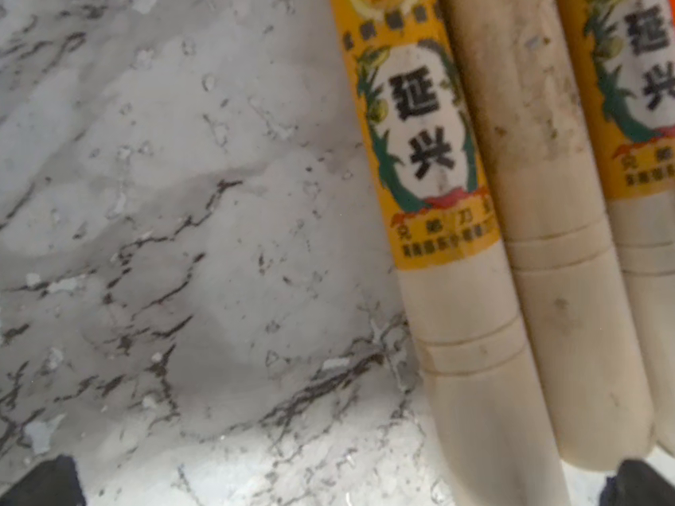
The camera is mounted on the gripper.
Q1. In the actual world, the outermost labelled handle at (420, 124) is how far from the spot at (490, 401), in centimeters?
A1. 5.4

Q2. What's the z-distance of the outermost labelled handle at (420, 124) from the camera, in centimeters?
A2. 10.1

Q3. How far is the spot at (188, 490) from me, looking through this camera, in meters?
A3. 0.129

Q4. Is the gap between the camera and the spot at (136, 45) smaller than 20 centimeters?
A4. yep

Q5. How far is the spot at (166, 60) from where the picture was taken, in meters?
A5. 0.112

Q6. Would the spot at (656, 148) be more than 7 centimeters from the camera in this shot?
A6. yep

